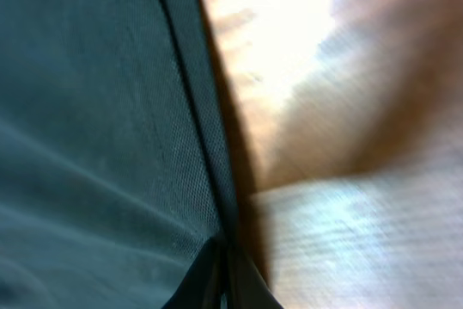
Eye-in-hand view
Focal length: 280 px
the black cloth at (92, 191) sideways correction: left 73 millimetres
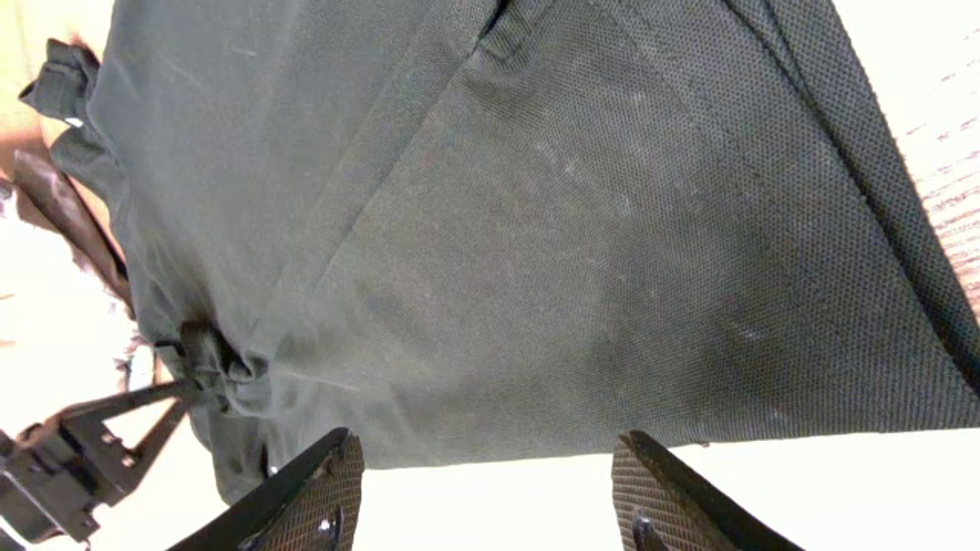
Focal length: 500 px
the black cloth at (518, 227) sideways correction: right 10 millimetres
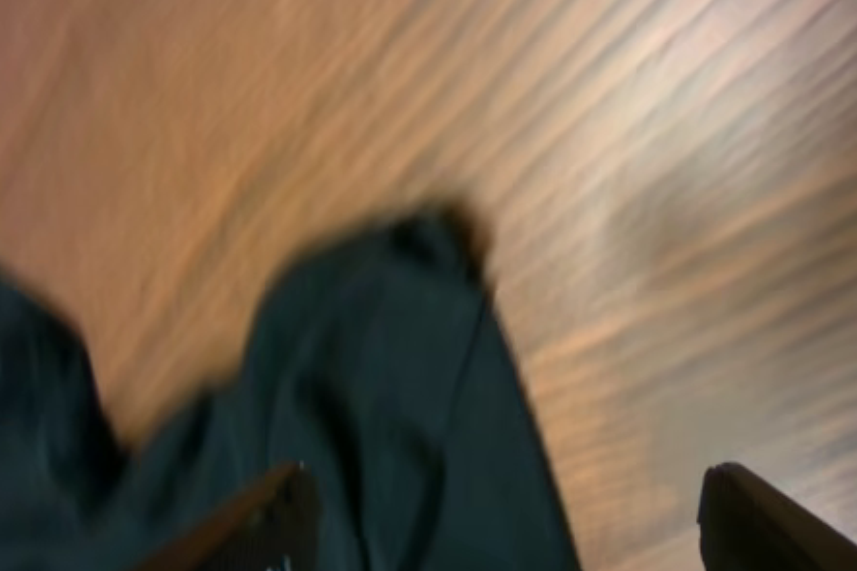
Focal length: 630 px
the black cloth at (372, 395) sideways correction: left 54 millimetres
